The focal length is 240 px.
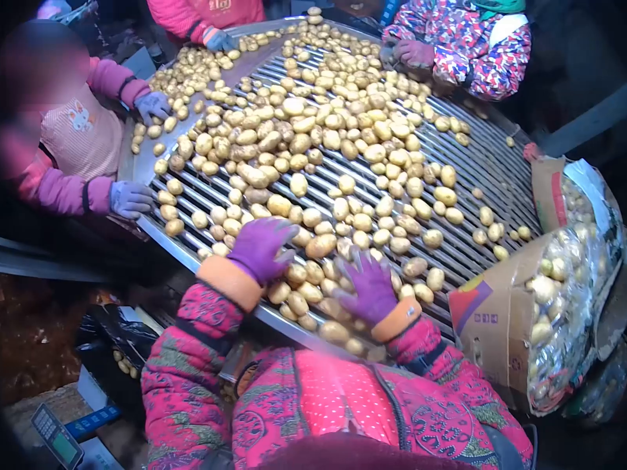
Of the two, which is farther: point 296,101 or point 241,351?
point 241,351

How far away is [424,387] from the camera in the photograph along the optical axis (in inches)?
8.44

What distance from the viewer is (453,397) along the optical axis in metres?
0.185

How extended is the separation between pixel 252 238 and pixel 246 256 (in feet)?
0.109

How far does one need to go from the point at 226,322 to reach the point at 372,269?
28.1 cm

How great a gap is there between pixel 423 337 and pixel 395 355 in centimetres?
6.4

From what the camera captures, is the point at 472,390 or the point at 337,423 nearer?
the point at 337,423

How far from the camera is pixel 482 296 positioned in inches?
15.55

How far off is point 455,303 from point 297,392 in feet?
1.386

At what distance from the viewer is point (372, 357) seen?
17.79 inches

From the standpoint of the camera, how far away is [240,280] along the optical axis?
0.326 metres

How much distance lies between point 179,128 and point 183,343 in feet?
2.023

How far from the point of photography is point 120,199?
442mm

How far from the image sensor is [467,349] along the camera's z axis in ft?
1.370

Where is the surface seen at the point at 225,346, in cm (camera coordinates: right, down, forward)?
(-14.0, 17.5, 33.4)

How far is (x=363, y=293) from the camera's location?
0.407 m

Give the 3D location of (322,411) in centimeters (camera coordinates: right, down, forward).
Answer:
(0.7, 18.3, 20.1)

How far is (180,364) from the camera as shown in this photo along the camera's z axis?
25.3 centimetres

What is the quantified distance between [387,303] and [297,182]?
320mm

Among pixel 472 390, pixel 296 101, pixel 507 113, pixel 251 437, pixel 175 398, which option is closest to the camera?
pixel 251 437

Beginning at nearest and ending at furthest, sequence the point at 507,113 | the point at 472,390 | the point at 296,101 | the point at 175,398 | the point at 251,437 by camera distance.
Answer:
1. the point at 251,437
2. the point at 175,398
3. the point at 472,390
4. the point at 296,101
5. the point at 507,113

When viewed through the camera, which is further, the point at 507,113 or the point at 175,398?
the point at 507,113

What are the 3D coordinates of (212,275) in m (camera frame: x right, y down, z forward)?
(-0.146, 0.057, 0.322)
